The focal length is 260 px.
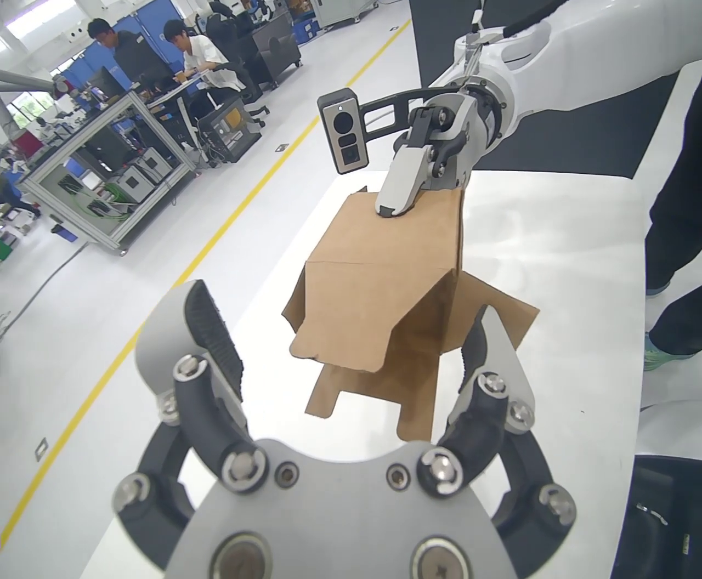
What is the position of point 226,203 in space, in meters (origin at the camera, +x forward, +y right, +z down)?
(2.209, -0.986, -0.761)

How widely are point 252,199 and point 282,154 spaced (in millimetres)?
580

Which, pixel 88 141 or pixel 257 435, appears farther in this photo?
pixel 88 141

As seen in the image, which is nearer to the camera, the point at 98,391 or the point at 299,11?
the point at 98,391

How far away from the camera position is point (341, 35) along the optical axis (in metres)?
4.06

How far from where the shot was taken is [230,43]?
2686mm

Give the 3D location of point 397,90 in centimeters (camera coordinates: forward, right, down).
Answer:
(227.7, 49.3, -180.8)

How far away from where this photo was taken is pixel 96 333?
6.185 ft

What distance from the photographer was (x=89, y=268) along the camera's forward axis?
2.53 m

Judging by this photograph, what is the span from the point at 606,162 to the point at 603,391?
0.98 m

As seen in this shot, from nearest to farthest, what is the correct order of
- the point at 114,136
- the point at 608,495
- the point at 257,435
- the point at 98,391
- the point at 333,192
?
the point at 608,495 → the point at 257,435 → the point at 333,192 → the point at 98,391 → the point at 114,136

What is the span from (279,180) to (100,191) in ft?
5.75

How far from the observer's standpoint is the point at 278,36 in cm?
341.6

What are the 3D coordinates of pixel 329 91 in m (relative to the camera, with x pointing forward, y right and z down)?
(2.819, -0.138, -2.226)

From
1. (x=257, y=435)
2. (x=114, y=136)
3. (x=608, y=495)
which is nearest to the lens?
(x=608, y=495)

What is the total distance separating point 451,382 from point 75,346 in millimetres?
2746

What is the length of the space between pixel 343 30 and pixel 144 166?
4.20 m

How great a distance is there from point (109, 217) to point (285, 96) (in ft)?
8.15

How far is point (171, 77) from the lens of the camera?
2.23 meters

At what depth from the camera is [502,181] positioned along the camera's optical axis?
0.48m

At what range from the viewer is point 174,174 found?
2579 mm

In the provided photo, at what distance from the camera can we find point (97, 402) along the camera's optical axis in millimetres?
1517

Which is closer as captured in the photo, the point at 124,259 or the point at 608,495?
the point at 608,495
